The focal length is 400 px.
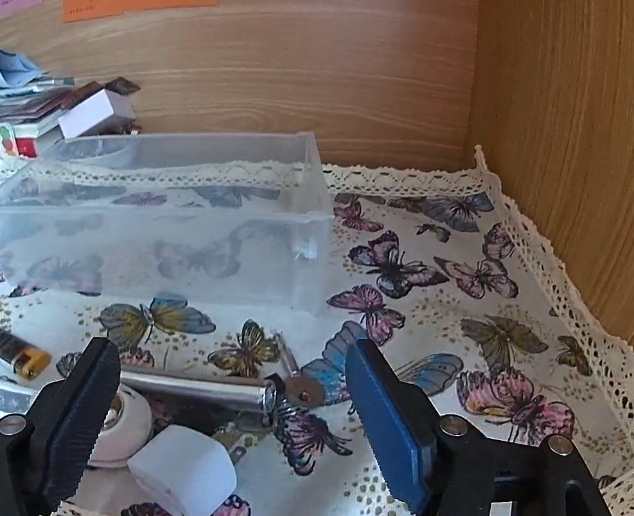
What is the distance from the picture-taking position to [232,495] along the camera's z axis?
15.5 cm

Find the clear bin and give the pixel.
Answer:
(306, 182)

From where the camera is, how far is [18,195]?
263 mm

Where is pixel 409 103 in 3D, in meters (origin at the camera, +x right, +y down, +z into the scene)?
(0.120, -0.186, 0.455)

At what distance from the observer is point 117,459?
143mm

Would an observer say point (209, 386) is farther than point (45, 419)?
Yes

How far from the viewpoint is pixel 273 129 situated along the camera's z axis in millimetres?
469

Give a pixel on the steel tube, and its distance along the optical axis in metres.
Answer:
(203, 391), 0.175 metres

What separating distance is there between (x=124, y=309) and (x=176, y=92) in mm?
309

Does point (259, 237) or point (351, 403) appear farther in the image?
point (259, 237)

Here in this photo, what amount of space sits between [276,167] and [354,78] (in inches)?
5.87

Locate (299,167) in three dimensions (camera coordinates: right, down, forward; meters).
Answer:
(-0.017, -0.096, 0.418)

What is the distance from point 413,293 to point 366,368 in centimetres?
20.4

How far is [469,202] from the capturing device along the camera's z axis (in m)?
0.40

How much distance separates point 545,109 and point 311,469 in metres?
0.33

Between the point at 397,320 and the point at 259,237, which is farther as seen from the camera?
the point at 397,320

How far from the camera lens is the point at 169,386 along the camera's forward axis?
0.18 meters

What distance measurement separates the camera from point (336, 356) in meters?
0.24

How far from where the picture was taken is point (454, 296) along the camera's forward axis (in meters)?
0.29
